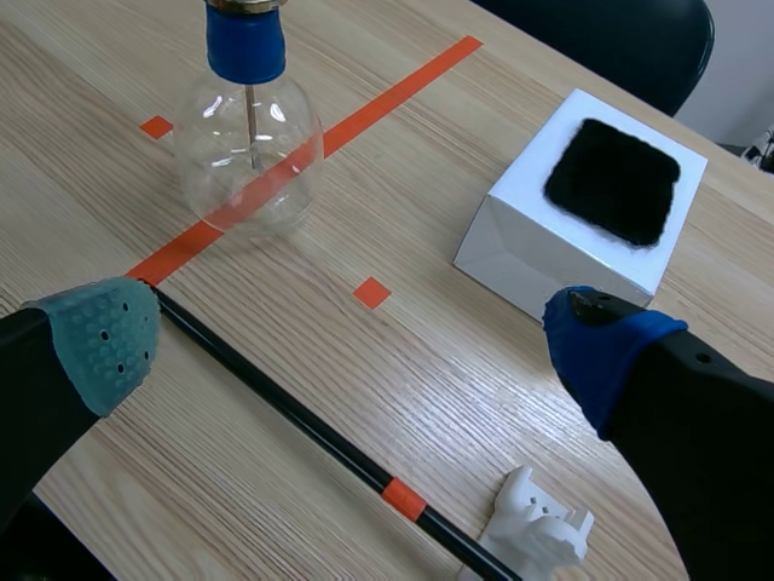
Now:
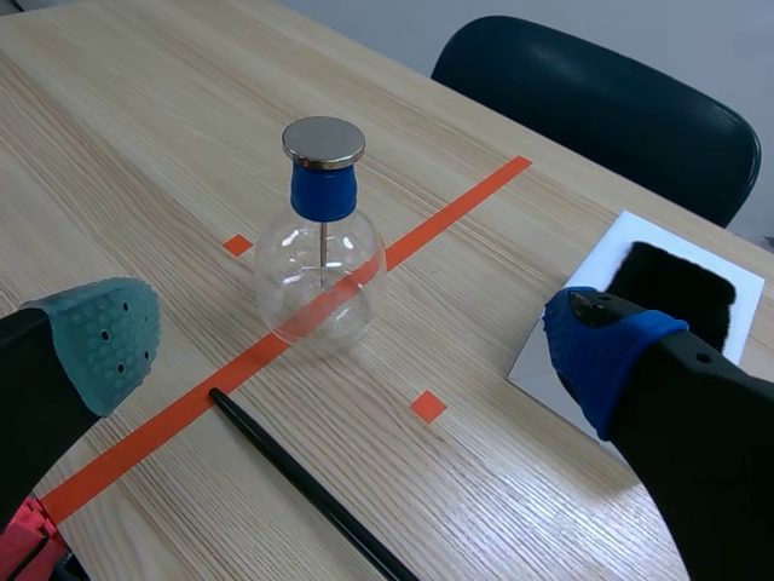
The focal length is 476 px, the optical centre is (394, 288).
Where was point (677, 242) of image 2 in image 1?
[627, 121]
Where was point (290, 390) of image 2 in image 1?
[225, 280]
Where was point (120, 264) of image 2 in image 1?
[17, 148]
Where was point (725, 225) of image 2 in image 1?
[673, 114]
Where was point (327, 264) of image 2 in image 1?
[256, 137]
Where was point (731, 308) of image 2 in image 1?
[675, 185]
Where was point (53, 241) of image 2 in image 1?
out of view
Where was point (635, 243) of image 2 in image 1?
[585, 120]
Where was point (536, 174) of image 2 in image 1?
[485, 56]
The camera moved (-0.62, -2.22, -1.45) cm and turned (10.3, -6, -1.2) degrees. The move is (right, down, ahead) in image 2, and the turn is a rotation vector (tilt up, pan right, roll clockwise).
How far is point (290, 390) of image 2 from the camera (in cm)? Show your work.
Match in image 1: (225, 280)
Lens distortion: small
Without the rotation = (225, 280) rotated by (-10.3, 6, 1.2) degrees = (277, 362)
Shift in y = 362 - 390 = -28 px
Pixels from centre = 362 - 288 = 74 px
Depth = (focal length · move down - pixels from centre · move ahead) / shift = (476 · (-2.22) - 74 · (-1.45)) / (-28) = (-1056.72 - (-107.3)) / (-28) = -949.42 / (-28) = 33.9 cm
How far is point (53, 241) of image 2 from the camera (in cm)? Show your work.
Match in image 1: out of view, so can't triangulate
Depth ≈ 39.5 cm
